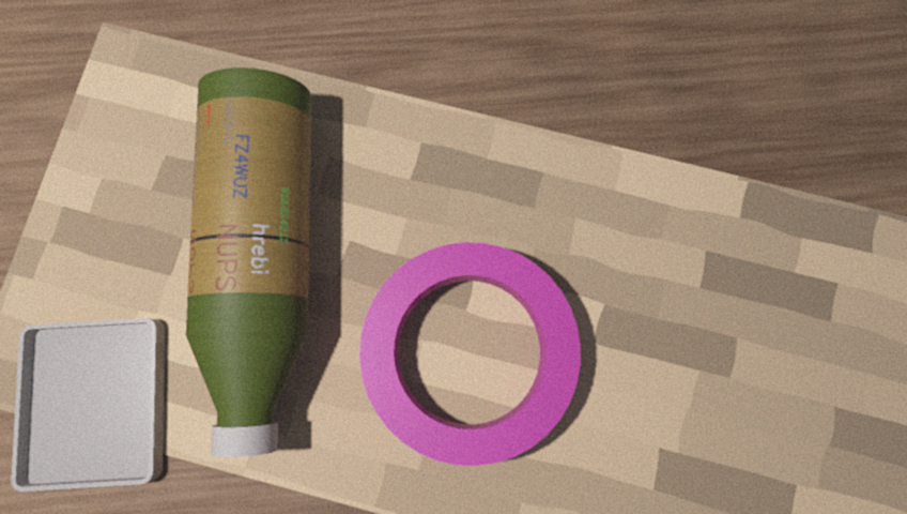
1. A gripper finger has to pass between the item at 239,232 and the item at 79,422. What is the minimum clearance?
Approximately 2.9 cm
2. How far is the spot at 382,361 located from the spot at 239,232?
Approximately 9.2 cm
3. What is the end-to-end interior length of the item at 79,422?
Approximately 7.9 cm
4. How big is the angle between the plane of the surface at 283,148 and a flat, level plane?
Approximately 48 deg
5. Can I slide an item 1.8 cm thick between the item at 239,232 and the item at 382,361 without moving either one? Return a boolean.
True
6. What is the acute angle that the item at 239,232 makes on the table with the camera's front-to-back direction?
Approximately 1 deg
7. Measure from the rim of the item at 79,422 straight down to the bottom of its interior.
Approximately 0.8 cm
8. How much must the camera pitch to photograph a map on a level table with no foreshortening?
Approximately 9 deg
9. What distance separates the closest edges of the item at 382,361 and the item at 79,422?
Approximately 10.8 cm
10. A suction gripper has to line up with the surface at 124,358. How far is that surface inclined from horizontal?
Approximately 0 deg
